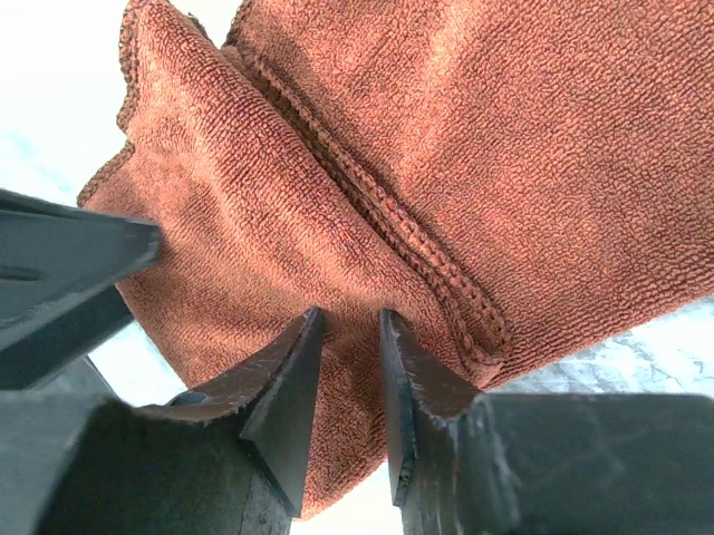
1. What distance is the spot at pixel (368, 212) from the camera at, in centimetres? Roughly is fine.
Depth: 14 centimetres.
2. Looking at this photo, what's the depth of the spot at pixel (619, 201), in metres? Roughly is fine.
0.11 metres from the camera.
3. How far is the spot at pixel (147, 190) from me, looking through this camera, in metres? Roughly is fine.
It's 0.16 metres away.
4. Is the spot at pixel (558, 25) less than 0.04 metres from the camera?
no
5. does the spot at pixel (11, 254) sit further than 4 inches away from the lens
yes
